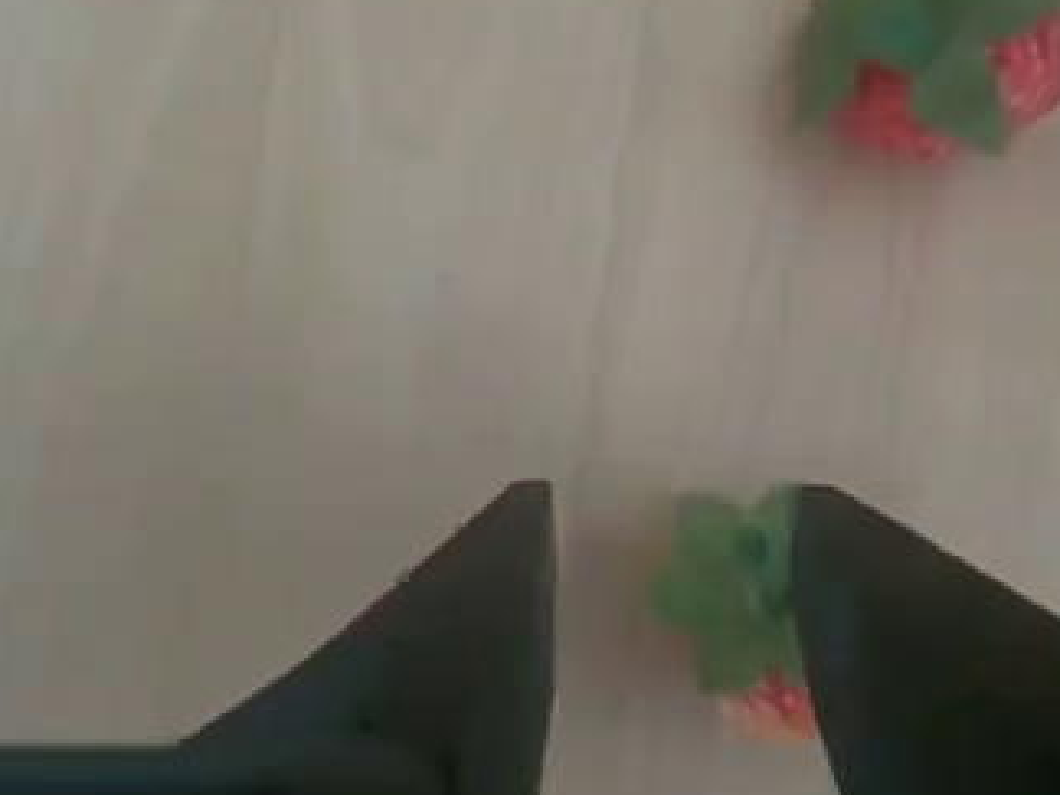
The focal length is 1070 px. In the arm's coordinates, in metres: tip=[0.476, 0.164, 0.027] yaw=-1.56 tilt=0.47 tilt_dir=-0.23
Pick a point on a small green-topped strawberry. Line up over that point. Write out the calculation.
Small green-topped strawberry: pixel (747, 629)
Spot straight below the gripper: (627, 549)
Error right in the image ≈ 0.015 m
Error up in the image ≈ -0.009 m
Image right, in the arm's axes = (cos(yaw), sin(yaw)) = (cos(-1.56), sin(-1.56)) = (0.011, -1.000)
Image up, in the arm's axes = (-sin(yaw), cos(yaw)) = (1.000, 0.011)
Move = error right × image right + error up × image up = 0.015 × (0.011, -1.000) + (-0.009) × (1.000, 0.011) = (-0.009, -0.015) m
Target = tip + move = (0.476, 0.164) + (-0.009, -0.015) = (0.467, 0.149) m
Distance to move = √((-0.009)² + (-0.015)²) = 0.017 m
Lined up to begin with (within 0.02 m)? 0.017 < 0.02, so yes
